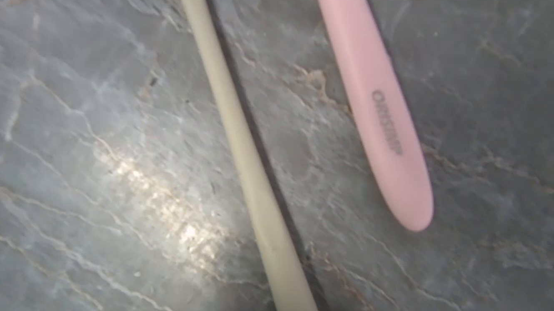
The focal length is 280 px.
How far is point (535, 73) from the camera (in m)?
0.087
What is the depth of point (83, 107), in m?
0.089
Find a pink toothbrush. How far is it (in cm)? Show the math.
Location: (387, 132)
Edge pixels: (347, 93), (396, 77)
Size in pixels = √((396 - 347)² + (93 - 77)²) = 52 px
Real size ≈ 1.4 cm
Depth = focal length · real size / size in pixels = 280 · 1.4 / 52 = 7.5 cm
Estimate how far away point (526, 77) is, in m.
0.087
